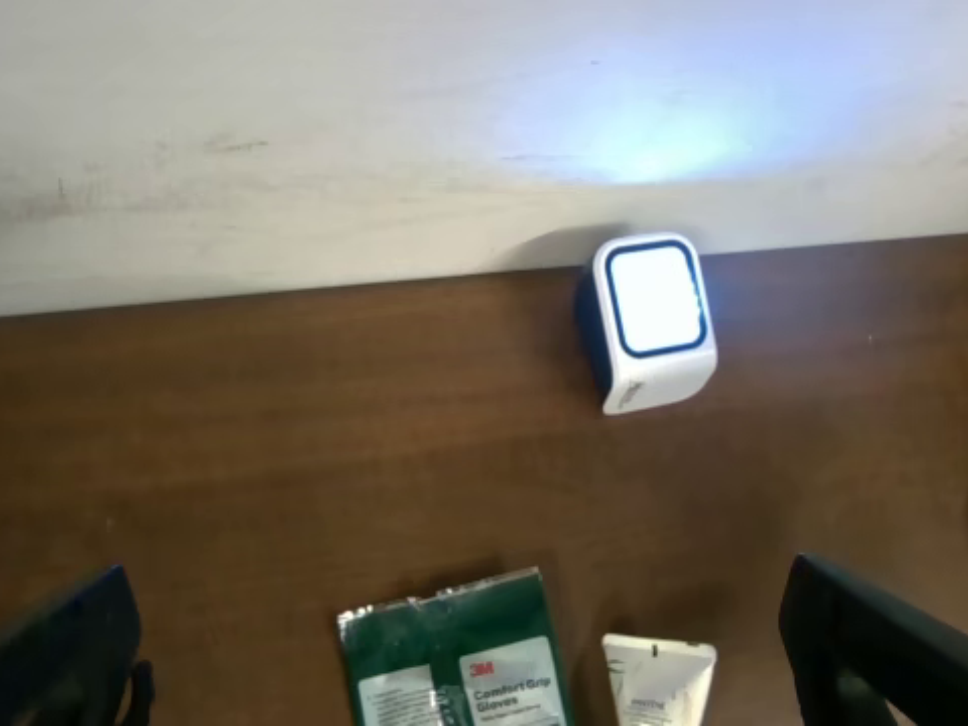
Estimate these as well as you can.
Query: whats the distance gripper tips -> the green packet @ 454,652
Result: 37.7 cm
